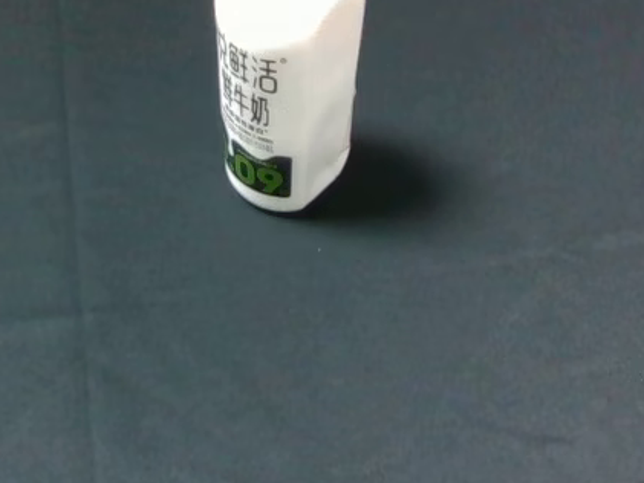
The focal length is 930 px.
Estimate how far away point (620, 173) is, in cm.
43.1
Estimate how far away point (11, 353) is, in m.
0.394
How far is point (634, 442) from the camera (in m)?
0.367
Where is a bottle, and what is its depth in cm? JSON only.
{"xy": [288, 20], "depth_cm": 33.0}
